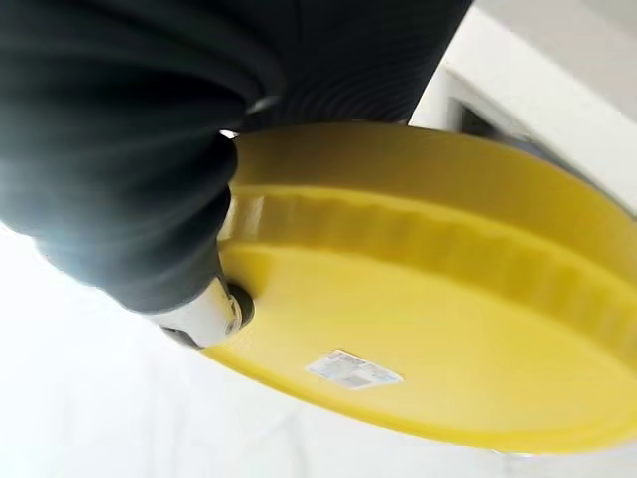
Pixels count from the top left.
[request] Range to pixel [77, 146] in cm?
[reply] 4.4 cm
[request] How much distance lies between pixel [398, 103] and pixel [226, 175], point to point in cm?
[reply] 7.8 cm
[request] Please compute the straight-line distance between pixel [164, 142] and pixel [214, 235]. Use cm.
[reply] 2.5 cm
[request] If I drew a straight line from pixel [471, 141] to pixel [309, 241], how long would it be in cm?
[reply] 4.7 cm
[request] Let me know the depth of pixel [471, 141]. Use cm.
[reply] 7.8 cm
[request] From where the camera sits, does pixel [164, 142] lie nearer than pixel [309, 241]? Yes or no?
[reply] yes
